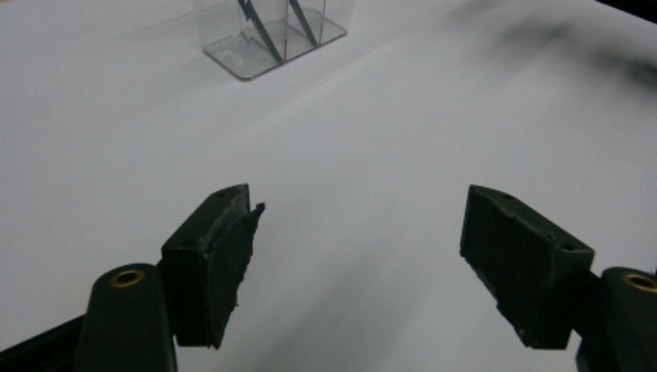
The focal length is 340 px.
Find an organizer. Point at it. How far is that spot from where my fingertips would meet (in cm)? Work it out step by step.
Where the fingertips would meet: pixel (357, 208), depth ≈ 11.4 cm
Organizer: pixel (256, 33), depth ≈ 24.0 cm
Forward = object depth - fingertip depth = 24.0 - 11.4 = 12.6 cm
Right of the fingertips ≈ -6.1 cm
Down from the fingertips ≈ -11.7 cm
Total distance = √(forward² + right² + down²) = √(12.6² + (-6.1)² + (-11.7)²) = 18.2 cm
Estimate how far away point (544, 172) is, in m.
0.247
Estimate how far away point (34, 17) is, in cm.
27.6
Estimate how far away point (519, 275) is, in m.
0.078
